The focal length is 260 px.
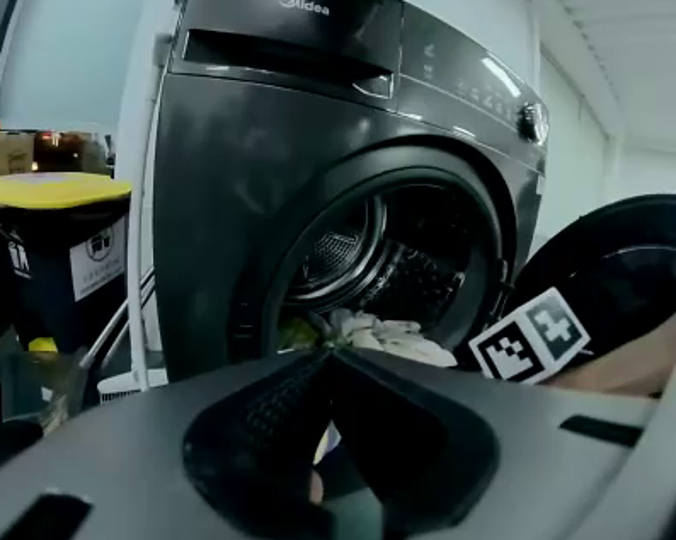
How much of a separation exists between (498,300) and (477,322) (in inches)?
2.29

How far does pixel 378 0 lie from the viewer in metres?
0.165

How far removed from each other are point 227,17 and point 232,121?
9.2 centimetres

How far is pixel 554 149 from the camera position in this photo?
76.93 inches

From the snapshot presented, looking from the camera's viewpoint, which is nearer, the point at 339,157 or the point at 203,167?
the point at 203,167

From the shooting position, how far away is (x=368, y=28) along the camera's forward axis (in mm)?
174

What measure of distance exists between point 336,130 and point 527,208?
1.239 feet

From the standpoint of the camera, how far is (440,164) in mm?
269

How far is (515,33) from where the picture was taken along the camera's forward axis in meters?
1.135

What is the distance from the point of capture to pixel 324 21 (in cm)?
16.0

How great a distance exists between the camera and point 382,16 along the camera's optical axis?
17.3 centimetres

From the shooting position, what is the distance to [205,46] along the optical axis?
0.142m

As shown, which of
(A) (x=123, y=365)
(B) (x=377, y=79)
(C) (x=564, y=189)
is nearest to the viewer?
(B) (x=377, y=79)

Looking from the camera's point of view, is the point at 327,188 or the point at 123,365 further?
the point at 123,365

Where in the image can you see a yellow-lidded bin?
(58, 206)

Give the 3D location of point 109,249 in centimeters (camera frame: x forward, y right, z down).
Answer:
(61.3, -67.8, -3.2)

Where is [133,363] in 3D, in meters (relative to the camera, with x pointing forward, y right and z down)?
(0.550, -0.511, 0.262)

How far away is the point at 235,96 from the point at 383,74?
140 mm
